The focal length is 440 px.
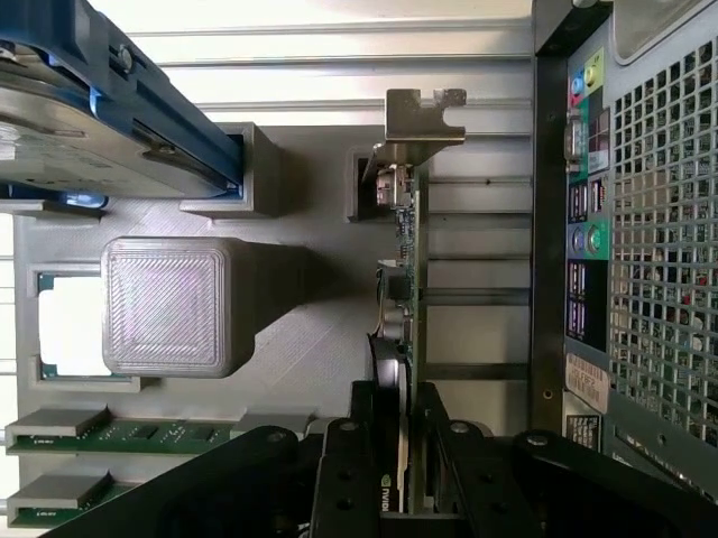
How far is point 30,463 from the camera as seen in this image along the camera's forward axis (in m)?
0.24

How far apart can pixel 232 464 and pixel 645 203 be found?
15.1cm

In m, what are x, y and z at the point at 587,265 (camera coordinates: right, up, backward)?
(0.099, 0.004, -0.190)

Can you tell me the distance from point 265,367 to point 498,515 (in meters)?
0.17

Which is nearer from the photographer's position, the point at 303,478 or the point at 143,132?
the point at 303,478

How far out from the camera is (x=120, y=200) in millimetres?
232

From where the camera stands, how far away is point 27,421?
21.5cm

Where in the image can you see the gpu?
(401, 262)

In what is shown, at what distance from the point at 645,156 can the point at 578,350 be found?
0.09 metres

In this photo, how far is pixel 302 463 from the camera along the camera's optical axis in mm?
98

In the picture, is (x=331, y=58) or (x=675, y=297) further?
(x=331, y=58)

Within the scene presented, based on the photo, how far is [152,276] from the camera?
3.46 inches

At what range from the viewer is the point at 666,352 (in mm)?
139

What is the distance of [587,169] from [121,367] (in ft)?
0.62

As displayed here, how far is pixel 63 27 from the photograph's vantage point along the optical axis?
0.260 feet

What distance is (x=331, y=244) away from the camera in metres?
0.23

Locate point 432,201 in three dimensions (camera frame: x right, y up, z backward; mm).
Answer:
(39, 38, -231)

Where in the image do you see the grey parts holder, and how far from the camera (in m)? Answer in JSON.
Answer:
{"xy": [302, 335], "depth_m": 0.229}

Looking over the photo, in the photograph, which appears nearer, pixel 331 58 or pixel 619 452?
pixel 619 452
